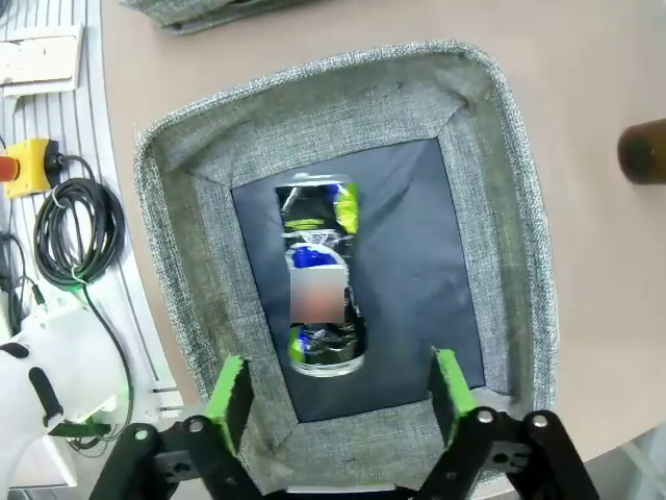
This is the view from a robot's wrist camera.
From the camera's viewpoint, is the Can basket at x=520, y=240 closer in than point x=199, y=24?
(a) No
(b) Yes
(b)
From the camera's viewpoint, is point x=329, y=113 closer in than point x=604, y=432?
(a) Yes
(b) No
(a)
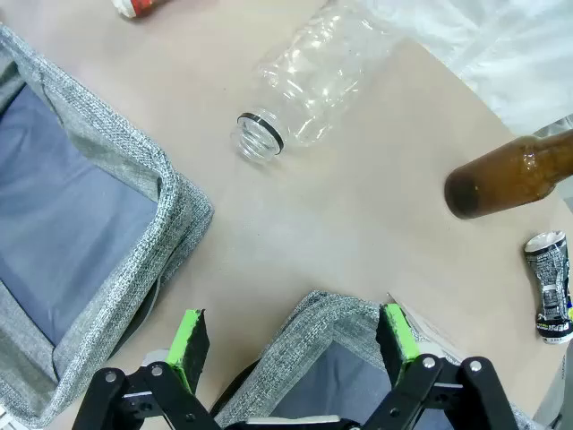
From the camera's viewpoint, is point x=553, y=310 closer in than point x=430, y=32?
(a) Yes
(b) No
(a)
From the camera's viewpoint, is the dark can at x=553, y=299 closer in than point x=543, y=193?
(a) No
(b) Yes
(a)
